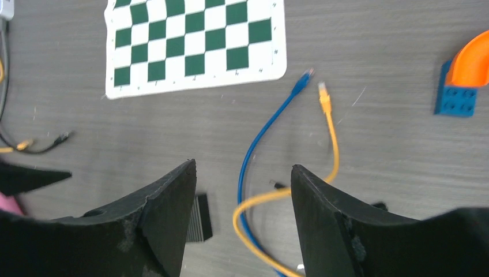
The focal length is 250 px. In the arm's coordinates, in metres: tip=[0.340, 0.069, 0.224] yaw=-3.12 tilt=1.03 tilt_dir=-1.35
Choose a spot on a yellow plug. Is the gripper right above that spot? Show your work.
Yellow plug: pixel (324, 99)
Where the gripper would land: (289, 168)
Offset right in the image ≈ 0.049 m
Offset up in the image ≈ 0.092 m
Image right, in the arm's axes = (cos(yaw), sin(yaw)) = (cos(-3.12), sin(-3.12)) = (-1.000, -0.022)
Image up, in the arm's axes = (-sin(yaw), cos(yaw)) = (0.022, -1.000)
Move = offset right × image right + offset up × image up = 0.049 × (-1.000, -0.022) + 0.092 × (0.022, -1.000) = (-0.047, -0.093) m
New position = tip + move = (0.340, 0.069) + (-0.047, -0.093) = (0.293, -0.024) m
Distance to move = √((-0.047)² + (-0.093)²) = 0.104 m
Lined up (within 0.02 m)? 0.104 ≥ 0.02, so no
